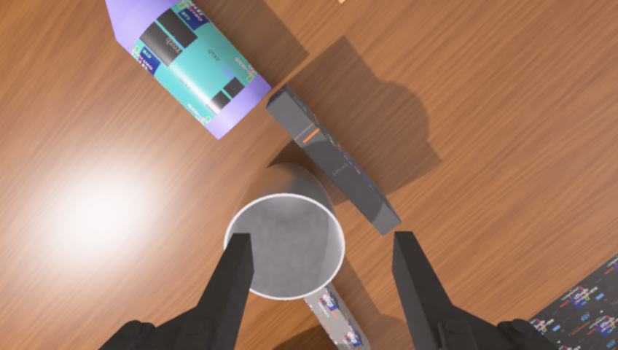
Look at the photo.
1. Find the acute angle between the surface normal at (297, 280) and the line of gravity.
89 degrees
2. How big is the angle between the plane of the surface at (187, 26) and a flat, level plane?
38 degrees
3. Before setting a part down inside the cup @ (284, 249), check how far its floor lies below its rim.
11 cm
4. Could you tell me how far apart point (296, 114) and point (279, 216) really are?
13 cm
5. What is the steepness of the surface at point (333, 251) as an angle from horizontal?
89 degrees
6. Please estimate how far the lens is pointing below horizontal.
71 degrees
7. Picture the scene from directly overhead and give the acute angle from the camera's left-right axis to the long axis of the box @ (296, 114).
49 degrees
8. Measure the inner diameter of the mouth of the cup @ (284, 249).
8 cm
